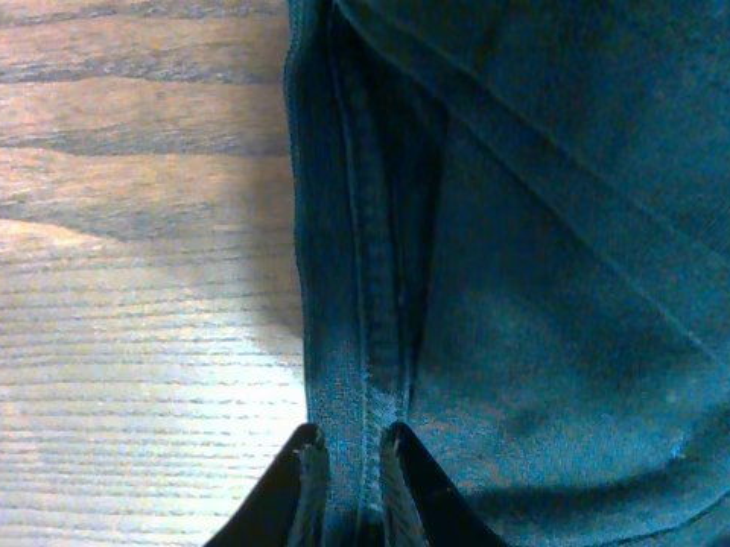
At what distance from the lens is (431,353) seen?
0.369 feet

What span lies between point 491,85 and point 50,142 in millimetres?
100

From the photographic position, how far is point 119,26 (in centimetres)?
10.5

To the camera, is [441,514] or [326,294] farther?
[326,294]

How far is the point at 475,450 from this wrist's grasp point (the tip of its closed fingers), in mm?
36

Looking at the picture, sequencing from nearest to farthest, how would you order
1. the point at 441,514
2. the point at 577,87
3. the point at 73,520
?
the point at 441,514
the point at 577,87
the point at 73,520

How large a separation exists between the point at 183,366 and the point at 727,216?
12.6cm

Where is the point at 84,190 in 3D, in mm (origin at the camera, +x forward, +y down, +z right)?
(115, -20, -66)

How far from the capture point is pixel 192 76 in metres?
0.106

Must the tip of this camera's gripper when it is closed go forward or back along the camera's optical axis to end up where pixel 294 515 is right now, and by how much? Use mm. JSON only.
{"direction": "back", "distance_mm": 29}

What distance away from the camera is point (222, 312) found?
118 millimetres

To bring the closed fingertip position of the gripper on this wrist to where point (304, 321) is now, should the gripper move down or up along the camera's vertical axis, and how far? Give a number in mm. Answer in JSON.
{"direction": "up", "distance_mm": 23}

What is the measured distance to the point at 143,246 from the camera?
0.382ft

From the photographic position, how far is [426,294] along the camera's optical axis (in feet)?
0.364

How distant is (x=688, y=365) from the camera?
10.5cm

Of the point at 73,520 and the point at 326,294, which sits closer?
the point at 326,294

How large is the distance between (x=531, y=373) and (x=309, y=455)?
54 mm

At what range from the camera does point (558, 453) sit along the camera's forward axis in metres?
0.113

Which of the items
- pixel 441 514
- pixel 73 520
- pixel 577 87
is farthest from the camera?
pixel 73 520

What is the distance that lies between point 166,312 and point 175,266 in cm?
1.2

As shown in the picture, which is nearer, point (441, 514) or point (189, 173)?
point (441, 514)

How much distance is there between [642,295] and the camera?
105mm

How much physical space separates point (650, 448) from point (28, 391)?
6.12 inches

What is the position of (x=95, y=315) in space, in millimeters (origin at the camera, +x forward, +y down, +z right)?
(122, 11, -68)

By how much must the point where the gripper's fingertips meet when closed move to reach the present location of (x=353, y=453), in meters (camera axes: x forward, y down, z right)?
(0.023, 0.009, 0.000)

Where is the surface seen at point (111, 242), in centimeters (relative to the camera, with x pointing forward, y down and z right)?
(11.7, -0.7, -6.1)

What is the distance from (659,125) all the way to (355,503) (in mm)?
108
